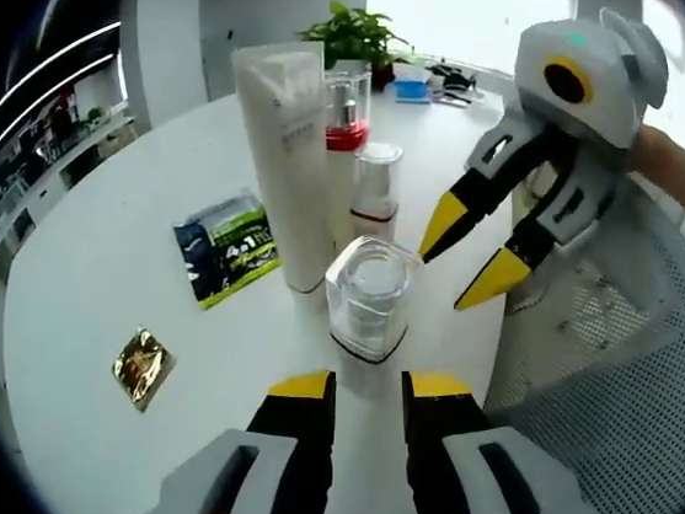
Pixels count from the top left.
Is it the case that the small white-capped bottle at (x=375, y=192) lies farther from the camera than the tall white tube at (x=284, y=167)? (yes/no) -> yes
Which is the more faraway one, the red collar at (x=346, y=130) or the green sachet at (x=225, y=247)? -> the green sachet
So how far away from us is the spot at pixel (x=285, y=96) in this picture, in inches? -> 3.8 in
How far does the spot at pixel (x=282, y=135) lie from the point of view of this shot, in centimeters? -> 10.4 cm
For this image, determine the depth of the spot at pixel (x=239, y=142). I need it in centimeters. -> 47.7 cm
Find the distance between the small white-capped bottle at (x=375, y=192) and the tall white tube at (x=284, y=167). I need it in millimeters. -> 59 mm
